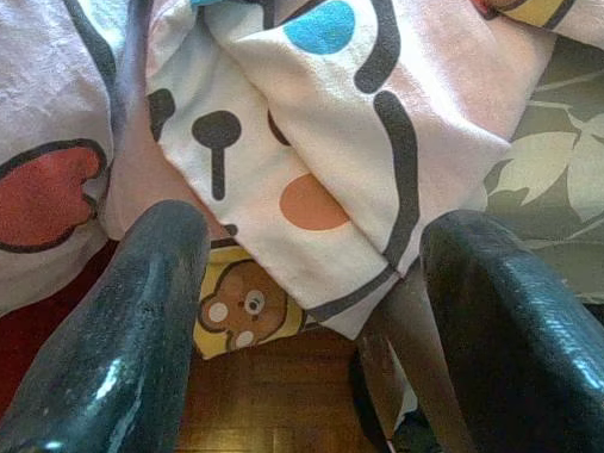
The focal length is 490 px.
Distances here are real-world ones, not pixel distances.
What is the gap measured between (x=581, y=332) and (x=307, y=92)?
0.144 metres

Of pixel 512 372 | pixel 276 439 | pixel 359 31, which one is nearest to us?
pixel 512 372

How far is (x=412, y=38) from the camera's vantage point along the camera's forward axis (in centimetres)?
18.9

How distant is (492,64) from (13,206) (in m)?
0.206

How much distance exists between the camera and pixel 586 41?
199 millimetres

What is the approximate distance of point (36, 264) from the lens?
0.722ft

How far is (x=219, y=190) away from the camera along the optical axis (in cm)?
20.3

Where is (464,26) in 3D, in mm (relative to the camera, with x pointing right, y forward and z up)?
(65, 194, 81)

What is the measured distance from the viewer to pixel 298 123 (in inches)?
7.55

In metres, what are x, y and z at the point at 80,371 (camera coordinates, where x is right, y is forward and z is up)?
(-0.025, 0.054, -0.017)

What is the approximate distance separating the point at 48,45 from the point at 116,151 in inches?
1.96

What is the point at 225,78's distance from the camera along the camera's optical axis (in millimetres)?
191

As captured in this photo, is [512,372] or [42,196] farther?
[42,196]

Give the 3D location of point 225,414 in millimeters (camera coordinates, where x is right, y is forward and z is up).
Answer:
(-94, 591, -228)

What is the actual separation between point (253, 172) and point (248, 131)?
0.056 feet

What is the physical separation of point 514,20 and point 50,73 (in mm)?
192

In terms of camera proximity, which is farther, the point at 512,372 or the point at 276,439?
the point at 276,439

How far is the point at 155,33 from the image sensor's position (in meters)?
0.173

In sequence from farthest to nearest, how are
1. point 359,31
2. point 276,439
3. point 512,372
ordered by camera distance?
1. point 276,439
2. point 359,31
3. point 512,372

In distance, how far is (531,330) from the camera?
0.064 metres

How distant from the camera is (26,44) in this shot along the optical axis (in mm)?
172

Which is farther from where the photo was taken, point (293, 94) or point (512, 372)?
point (293, 94)

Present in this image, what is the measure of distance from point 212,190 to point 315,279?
0.194ft
